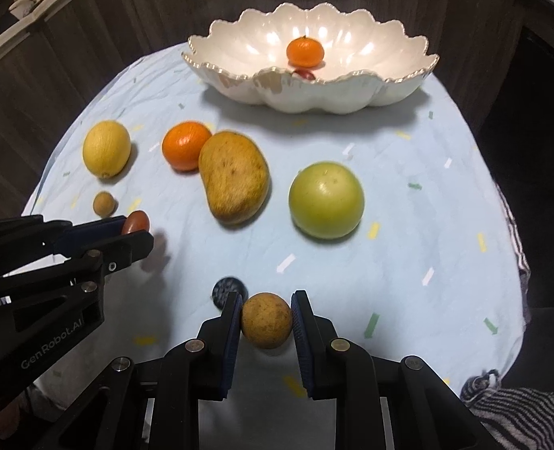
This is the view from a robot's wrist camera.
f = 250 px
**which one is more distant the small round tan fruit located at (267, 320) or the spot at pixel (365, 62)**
That's the spot at pixel (365, 62).

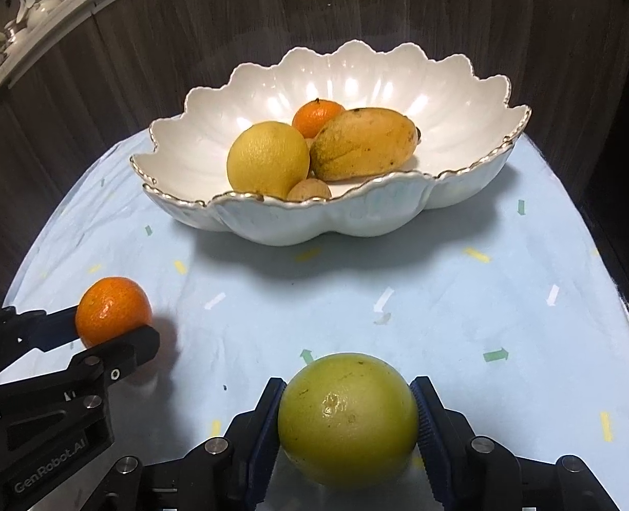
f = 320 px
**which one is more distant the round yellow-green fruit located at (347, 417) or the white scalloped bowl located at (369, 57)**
That's the white scalloped bowl.

